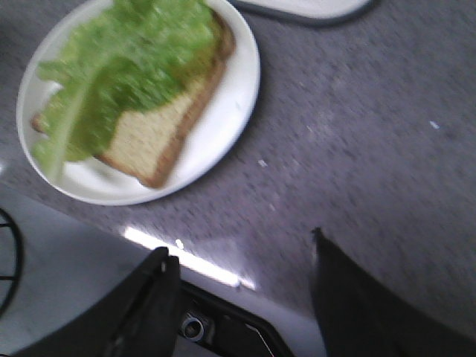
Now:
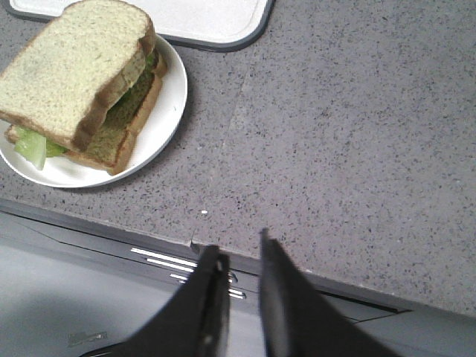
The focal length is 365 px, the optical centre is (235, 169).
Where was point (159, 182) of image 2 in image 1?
[206, 203]
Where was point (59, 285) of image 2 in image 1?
hidden
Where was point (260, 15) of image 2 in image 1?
out of view
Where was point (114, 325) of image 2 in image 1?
hidden
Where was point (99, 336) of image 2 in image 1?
hidden
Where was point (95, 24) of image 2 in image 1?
out of view
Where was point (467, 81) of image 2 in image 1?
out of view
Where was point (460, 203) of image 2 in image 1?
out of view
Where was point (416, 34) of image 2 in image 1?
out of view
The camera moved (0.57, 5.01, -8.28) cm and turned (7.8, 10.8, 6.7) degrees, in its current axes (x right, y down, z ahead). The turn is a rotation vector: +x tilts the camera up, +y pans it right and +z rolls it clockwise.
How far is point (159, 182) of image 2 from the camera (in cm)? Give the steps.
In image 1: (206, 203)
Lens distortion: small
Corrected for the turn = (206, 203) rotated by (-7.8, -10.8, -6.7) degrees = (141, 264)
Parallax in y = 264 - 182 = 82 px
Pixels from centre = 264 - 169 = 95 px
Depth = (focal length × move down - pixels from centre × move ahead) / parallax = (365 × 5.01 - 95 × (-8.28)) / 82 = (1828.65 - (-786.6)) / 82 = 2615.25 / 82 = 31.9 cm
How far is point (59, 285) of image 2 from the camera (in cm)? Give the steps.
In image 1: hidden, so can't triangulate
Estimated depth ≈ 113.2 cm
